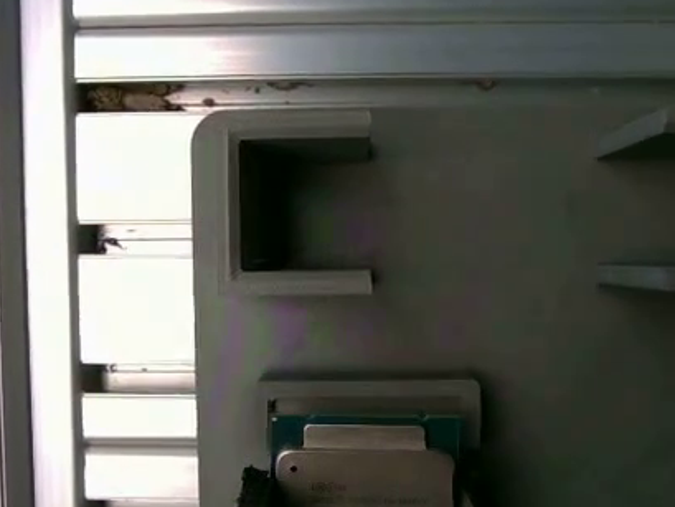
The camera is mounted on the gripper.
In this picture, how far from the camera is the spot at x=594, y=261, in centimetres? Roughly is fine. 17 cm.
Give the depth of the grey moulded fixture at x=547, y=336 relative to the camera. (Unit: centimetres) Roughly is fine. 17 cm.
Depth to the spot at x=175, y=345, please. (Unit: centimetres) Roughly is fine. 19 cm.
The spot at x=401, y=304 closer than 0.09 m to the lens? No.
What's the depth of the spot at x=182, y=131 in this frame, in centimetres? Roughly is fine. 18 cm.
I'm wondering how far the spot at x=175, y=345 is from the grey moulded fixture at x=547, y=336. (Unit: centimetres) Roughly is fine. 10 cm.
